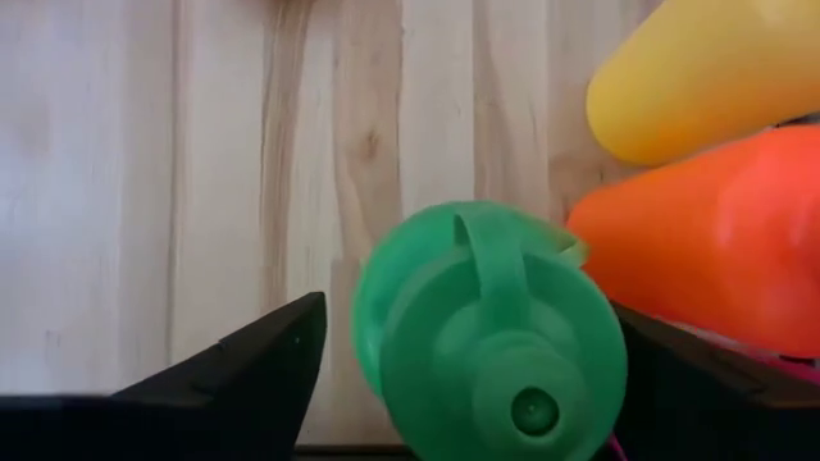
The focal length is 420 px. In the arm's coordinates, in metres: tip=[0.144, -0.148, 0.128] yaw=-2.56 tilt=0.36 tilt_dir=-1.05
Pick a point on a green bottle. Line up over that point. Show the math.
Green bottle: at (491, 351)
Going straight down, the gripper lands at: (451, 306)
Offset right in the picture ≈ 0.002 m
Offset up in the picture ≈ -0.001 m
Picture right, in the arm's axes = (cos(yaw), sin(yaw)) = (cos(-2.56), sin(-2.56)) = (-0.836, -0.549)
Picture up, in the arm's axes = (-sin(yaw), cos(yaw)) = (0.549, -0.836)
Move = offset right × picture right + offset up × picture up = 0.002 × (-0.836, -0.549) + (-0.001) × (0.549, -0.836) = (-0.002, 0.000) m
Target = tip + move = (0.144, -0.148) + (-0.002, 0.000) = (0.142, -0.148) m
Distance to move = √((-0.002)² + 0.000²) = 0.002 m
Lined up before the move (within 0.02 m)? 0.002 < 0.02, so yes
